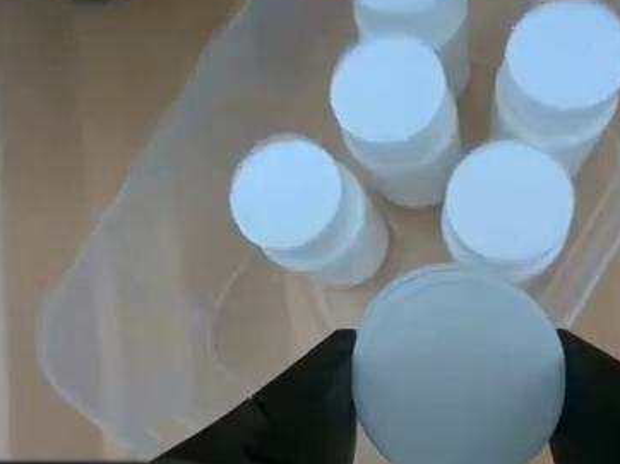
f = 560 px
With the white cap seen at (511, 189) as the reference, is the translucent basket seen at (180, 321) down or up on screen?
Down.
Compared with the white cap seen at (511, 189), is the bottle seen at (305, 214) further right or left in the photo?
Left.
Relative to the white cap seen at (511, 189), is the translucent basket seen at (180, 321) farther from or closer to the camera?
Farther.
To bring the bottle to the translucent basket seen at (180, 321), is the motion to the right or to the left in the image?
Left.
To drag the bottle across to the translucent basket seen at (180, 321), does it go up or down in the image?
Down.
